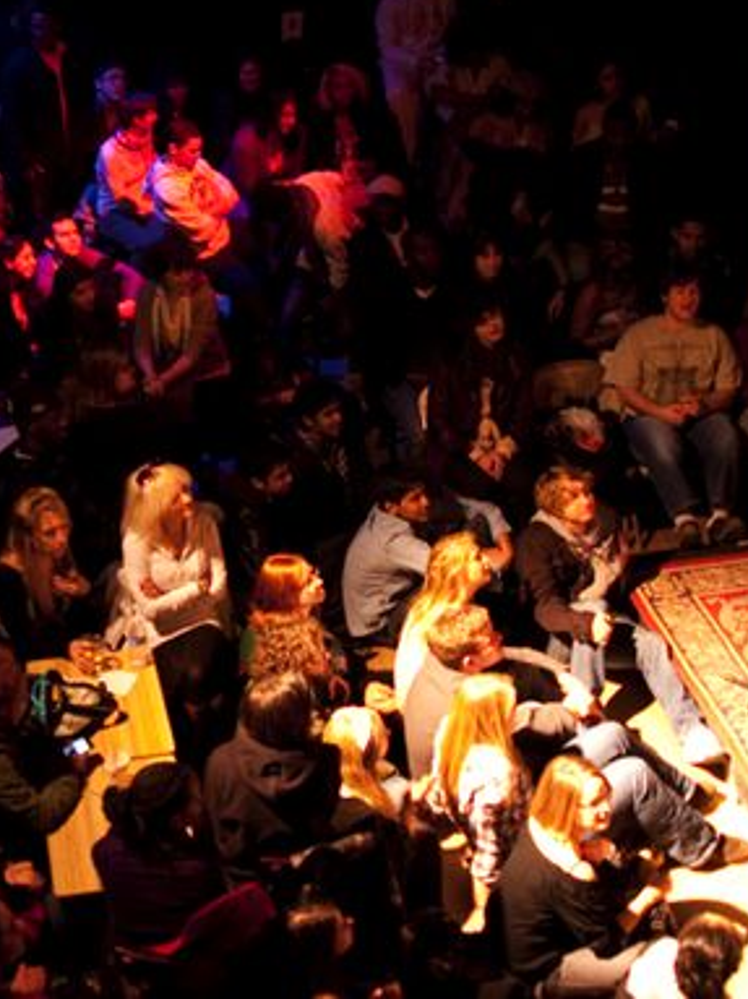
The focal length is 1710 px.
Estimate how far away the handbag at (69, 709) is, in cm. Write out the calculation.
Endpoints: (30, 705), (119, 705)
Real span ≈ 31.8 cm
Span in the image = 119 - 30 = 89 px
Depth = focal length × real span / span in the image = 1710 × 31.8 / 89 = 611.0 cm
